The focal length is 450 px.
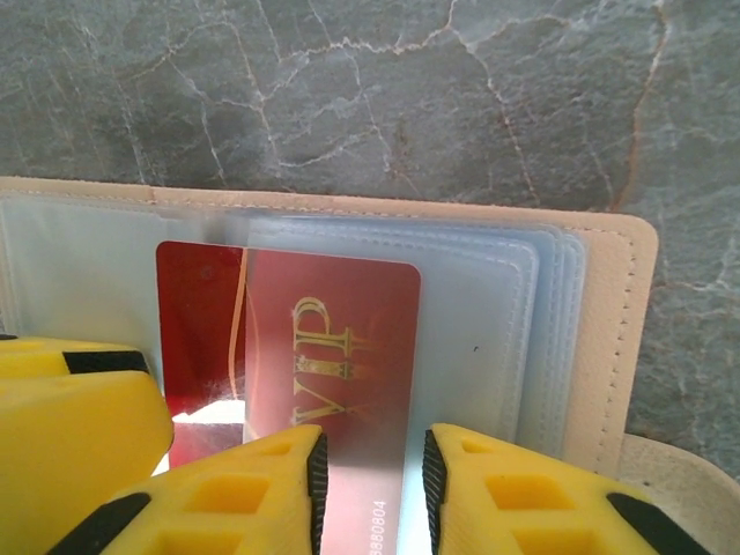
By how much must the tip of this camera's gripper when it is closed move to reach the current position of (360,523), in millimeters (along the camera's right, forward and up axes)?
(-4, 5, -19)

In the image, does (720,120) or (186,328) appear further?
(186,328)

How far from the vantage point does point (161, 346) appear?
97 millimetres

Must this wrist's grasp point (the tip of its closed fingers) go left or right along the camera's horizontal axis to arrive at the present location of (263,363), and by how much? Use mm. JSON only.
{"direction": "left", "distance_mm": 23}

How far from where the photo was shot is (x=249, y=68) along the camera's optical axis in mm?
92

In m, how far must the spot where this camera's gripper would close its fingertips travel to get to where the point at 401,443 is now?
0.006

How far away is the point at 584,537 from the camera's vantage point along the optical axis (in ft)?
0.184

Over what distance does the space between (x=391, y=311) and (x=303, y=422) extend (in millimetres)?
31

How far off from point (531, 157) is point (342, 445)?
6.7cm

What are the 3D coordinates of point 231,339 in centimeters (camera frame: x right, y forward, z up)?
(-3.0, 9.3, -1.4)

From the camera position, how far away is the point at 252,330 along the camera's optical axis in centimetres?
9.2

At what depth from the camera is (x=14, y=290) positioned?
0.401ft

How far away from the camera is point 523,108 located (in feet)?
0.257

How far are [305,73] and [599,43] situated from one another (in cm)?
5.3

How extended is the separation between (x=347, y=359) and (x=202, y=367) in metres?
0.032

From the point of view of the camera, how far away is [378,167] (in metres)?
0.089

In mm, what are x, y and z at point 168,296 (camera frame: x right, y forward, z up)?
(-43, 95, -5)

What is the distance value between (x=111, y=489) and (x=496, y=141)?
0.090 m

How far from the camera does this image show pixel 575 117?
7.6cm

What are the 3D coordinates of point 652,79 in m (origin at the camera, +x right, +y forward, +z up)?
(0.044, 0.072, 0.031)

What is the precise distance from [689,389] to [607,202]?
0.037 meters

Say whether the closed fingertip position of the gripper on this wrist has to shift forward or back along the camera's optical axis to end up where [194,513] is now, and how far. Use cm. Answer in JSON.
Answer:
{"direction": "back", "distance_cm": 3.5}

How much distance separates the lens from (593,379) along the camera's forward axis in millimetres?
82
